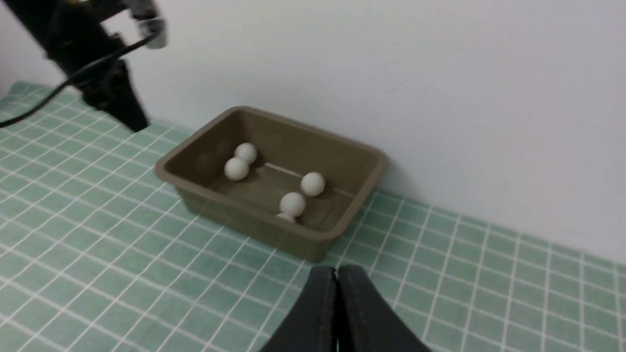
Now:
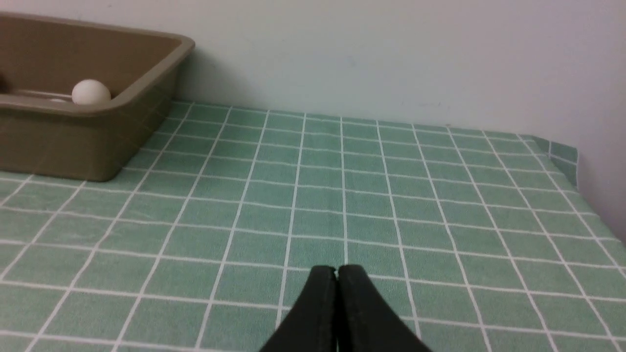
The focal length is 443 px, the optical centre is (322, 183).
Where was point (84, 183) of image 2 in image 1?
[303, 261]
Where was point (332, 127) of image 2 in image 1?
[478, 235]
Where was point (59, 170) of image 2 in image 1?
[291, 251]
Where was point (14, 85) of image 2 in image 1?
[266, 159]
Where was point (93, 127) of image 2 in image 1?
[318, 244]
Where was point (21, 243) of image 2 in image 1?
[270, 306]
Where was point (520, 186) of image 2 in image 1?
[625, 335]
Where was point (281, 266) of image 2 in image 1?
out of view
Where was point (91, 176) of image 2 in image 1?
[308, 258]
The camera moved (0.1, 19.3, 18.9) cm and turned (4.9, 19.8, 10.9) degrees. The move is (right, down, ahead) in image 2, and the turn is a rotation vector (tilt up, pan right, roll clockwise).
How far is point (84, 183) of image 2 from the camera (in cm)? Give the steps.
Same point in image 1: (303, 261)
Lens distortion: small
Corrected for the turn = (303, 261) rotated by (-4.9, -19.8, -10.9) degrees = (161, 326)
Shift in y = 326 - 183 = 143 px
Pixels from centre = 326 - 183 = 143 px
Depth = (focal length · move down - pixels from centre · move ahead) / shift = (443 · 19.3 - 143 · 18.9) / 143 = (8549.9 - 2702.7) / 143 = 5847.2 / 143 = 40.9 cm
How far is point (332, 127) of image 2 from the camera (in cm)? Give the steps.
Same point in image 1: (478, 235)
Lens distortion: small
Corrected for the turn = (478, 235) rotated by (-4.9, -19.8, -10.9) degrees = (331, 255)
Shift in y = 255 - 127 = 128 px
Pixels from centre = 255 - 183 = 72 px
Depth = (focal length · move down - pixels from centre · move ahead) / shift = (443 · 19.3 - 72 · 18.9) / 128 = (8549.9 - 1360.8) / 128 = 7189.1 / 128 = 56.2 cm
